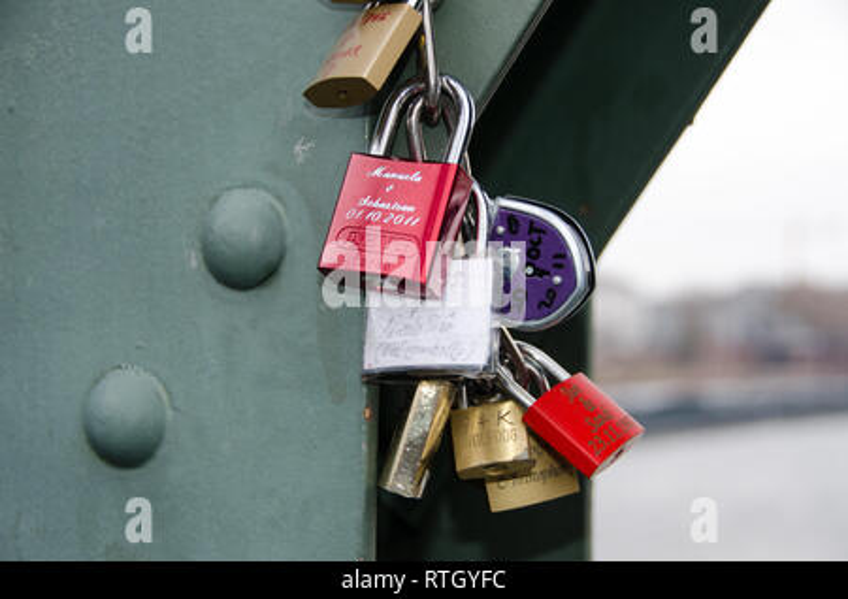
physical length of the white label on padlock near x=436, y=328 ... 4.4 cm
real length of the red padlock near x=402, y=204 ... 6.9 cm
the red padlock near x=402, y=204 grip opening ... 3.8 cm
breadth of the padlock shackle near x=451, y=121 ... 2.7 cm
